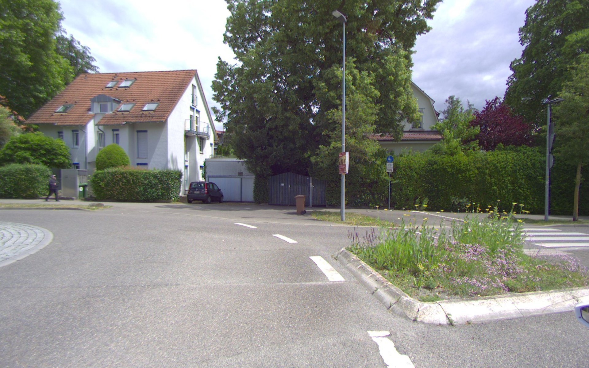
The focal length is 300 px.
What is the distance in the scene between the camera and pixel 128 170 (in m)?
20.3

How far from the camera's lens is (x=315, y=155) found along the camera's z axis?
1543 centimetres

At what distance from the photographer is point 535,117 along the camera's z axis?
20.4m

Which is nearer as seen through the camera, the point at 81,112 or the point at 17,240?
the point at 17,240

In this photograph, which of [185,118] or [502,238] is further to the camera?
[185,118]

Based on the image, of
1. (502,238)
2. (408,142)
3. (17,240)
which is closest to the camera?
(502,238)

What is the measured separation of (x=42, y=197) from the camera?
20615mm

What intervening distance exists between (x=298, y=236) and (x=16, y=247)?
621 centimetres

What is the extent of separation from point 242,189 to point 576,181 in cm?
2195

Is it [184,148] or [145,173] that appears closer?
[145,173]

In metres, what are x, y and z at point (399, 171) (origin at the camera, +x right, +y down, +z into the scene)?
(6.31, -0.84, 18.53)

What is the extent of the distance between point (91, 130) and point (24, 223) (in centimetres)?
1951

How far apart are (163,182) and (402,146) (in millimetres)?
16119

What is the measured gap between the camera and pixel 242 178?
82.4ft

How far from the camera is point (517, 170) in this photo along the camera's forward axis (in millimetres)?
17600

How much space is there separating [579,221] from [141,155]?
28.9m

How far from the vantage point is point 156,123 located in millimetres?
25790

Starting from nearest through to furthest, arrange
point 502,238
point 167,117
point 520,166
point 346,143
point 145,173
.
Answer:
point 502,238 < point 346,143 < point 520,166 < point 145,173 < point 167,117

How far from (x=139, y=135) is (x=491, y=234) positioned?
27294 millimetres

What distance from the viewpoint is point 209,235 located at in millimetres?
8258

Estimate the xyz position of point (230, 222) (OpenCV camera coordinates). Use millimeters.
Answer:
(-2432, 1275, 11149)

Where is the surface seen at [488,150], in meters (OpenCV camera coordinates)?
(11.67, -2.08, 18.41)

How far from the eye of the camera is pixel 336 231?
9238 mm
